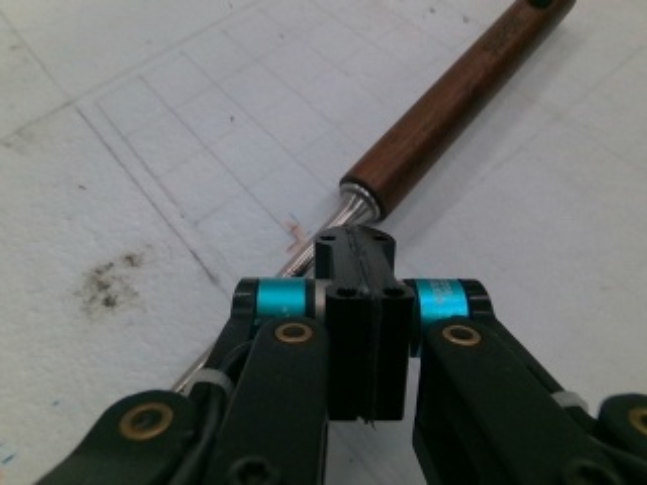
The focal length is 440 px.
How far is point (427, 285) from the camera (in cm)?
8.1
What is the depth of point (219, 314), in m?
0.12
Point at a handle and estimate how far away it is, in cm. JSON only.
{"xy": [445, 122], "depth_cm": 13.6}
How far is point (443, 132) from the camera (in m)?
0.14
